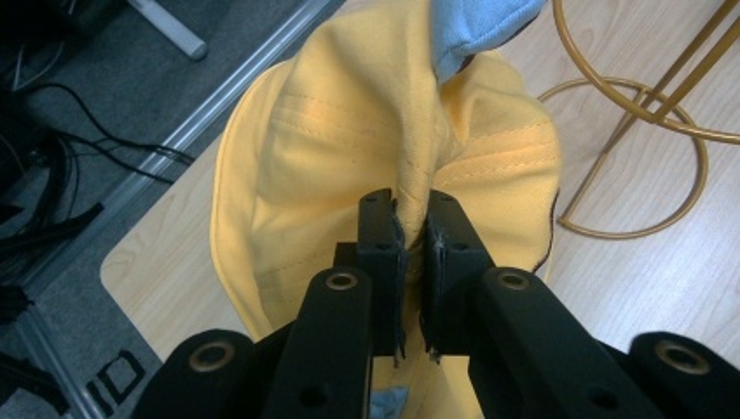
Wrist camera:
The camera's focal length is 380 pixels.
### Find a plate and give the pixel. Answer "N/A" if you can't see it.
N/A

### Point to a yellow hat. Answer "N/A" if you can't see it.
(348, 131)

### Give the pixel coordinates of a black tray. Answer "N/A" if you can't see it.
N/A

